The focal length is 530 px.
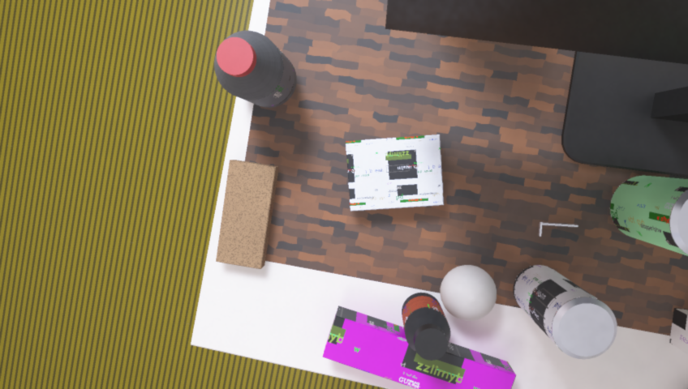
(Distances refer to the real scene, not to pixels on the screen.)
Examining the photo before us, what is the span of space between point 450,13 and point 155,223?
1338 mm

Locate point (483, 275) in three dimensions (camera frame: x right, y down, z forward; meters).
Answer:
(0.140, 0.081, 0.534)

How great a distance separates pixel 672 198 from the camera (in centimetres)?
45.1

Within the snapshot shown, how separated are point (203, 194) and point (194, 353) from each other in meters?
0.465

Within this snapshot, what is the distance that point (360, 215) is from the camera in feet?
1.895

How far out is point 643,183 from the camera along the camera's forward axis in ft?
1.692

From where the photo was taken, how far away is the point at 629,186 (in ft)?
1.749

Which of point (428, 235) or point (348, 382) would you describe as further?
point (348, 382)

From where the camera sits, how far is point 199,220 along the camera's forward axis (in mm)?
1516

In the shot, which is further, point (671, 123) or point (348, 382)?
point (348, 382)

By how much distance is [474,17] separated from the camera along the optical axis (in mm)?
352

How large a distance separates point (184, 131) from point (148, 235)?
31.7 centimetres

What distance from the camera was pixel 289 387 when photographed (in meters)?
1.541

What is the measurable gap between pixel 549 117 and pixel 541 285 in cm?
17.8

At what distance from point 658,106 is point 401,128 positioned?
10.04 inches

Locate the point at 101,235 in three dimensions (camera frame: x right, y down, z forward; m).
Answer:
(-0.697, 0.118, 1.536)

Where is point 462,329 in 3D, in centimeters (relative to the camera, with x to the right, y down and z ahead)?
(12.9, 14.7, 58.2)

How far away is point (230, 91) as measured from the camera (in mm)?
474

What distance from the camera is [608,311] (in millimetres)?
439

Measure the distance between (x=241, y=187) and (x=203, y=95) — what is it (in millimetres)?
1005
